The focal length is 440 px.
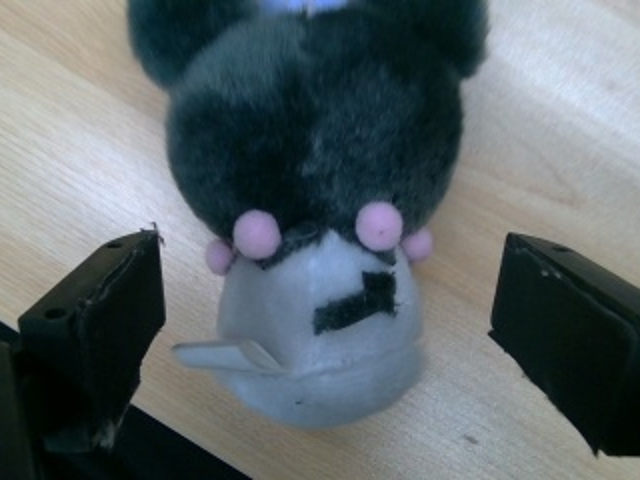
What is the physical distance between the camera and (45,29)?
0.450 feet

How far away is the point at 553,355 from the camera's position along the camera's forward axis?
0.082 meters

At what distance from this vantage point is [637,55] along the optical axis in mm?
127

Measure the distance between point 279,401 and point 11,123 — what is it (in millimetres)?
135

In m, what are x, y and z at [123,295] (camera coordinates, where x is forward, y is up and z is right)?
(0.078, -0.010, -0.036)

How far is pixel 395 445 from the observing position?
0.476ft

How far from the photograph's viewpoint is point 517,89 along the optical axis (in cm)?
13.0

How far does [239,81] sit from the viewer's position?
0.089 metres

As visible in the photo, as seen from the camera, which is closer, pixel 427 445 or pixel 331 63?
pixel 331 63

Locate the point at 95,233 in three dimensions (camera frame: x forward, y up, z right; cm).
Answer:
(14.4, 0.2, -7.7)

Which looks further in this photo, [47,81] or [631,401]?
[47,81]

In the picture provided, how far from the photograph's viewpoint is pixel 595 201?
13.2 centimetres

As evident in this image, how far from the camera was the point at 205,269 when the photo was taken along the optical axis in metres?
0.143

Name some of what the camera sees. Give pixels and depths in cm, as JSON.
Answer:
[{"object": "small plush toy", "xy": [319, 191], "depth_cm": 9.1}]

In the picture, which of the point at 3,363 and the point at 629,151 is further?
the point at 629,151

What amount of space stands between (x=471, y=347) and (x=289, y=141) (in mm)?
91

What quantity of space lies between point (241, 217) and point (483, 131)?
0.081 meters
